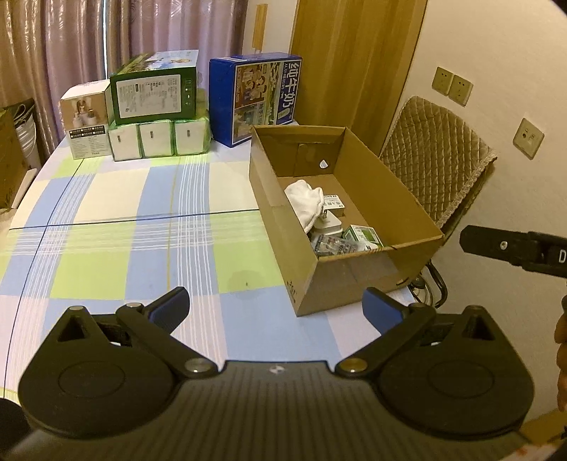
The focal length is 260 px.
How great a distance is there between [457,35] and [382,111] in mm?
465

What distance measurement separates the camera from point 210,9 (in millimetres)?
1080

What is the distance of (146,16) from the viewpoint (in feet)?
3.168

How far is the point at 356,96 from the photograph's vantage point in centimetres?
86.7

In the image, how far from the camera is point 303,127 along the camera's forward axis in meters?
0.512

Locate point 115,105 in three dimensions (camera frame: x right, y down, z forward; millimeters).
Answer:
(-365, -271, 471)

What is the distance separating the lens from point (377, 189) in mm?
472

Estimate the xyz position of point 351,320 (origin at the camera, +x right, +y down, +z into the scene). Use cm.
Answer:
(10.8, 14.0, 36.1)

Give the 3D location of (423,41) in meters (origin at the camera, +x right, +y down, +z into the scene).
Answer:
(0.554, -0.697, 0.707)

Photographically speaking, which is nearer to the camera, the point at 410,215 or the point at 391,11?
the point at 410,215

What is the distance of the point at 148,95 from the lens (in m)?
0.484

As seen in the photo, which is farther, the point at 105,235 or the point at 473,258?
the point at 473,258

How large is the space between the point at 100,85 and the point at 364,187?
674 mm

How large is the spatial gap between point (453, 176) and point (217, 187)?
68.7cm

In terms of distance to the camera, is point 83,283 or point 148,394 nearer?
point 148,394

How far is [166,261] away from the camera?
1.296ft

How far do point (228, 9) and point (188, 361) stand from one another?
1.624m

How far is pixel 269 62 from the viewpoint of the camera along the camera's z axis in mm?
584

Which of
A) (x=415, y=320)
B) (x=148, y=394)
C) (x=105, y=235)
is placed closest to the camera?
(x=148, y=394)

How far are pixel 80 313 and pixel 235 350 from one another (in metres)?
0.272

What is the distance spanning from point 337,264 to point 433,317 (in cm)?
20.4

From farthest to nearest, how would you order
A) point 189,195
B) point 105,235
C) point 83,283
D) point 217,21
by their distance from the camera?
point 217,21, point 189,195, point 105,235, point 83,283

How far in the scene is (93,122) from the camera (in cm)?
49.8
